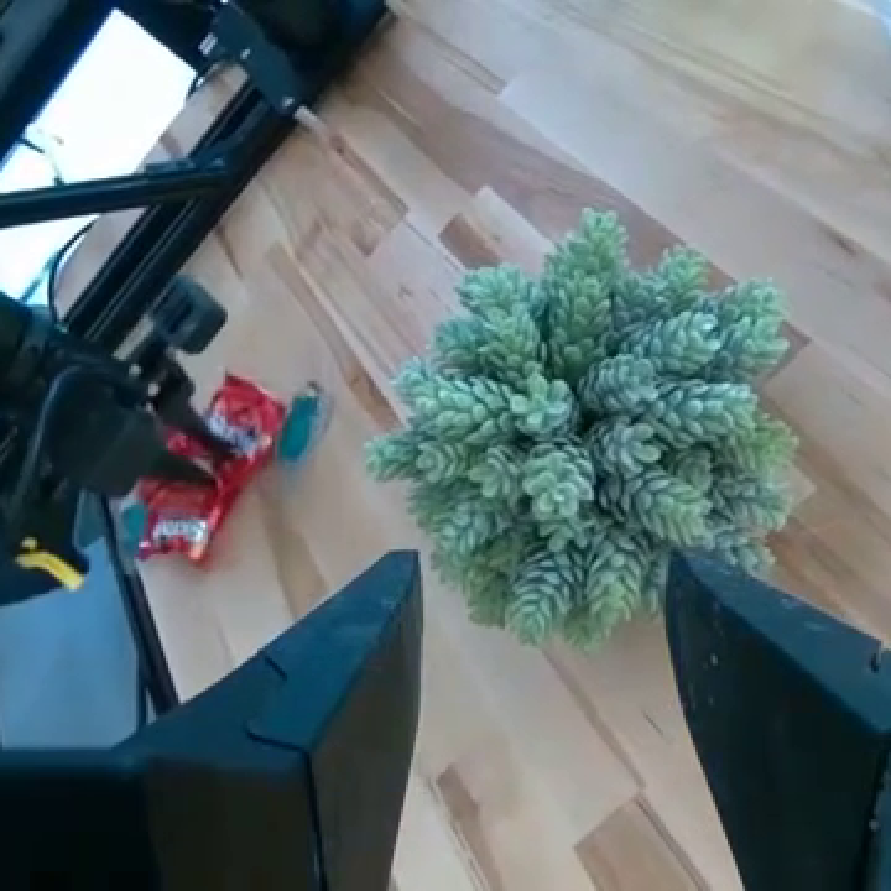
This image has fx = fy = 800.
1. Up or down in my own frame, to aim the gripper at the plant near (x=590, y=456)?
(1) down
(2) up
(1) down
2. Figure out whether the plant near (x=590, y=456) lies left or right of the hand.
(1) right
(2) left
(1) right
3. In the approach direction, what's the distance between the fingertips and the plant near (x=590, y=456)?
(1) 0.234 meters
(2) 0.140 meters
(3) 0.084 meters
(2) 0.140 meters
